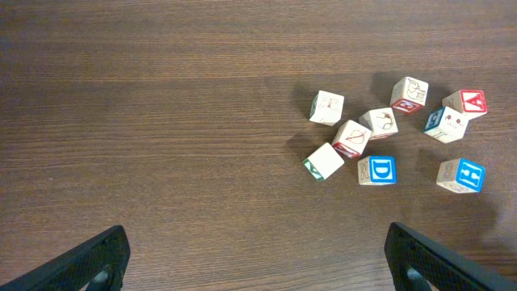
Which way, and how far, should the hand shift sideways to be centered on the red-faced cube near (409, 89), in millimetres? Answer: right by 183 millimetres
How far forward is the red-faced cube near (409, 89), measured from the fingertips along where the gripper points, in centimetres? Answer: 24.4 centimetres
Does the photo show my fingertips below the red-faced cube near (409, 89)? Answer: yes
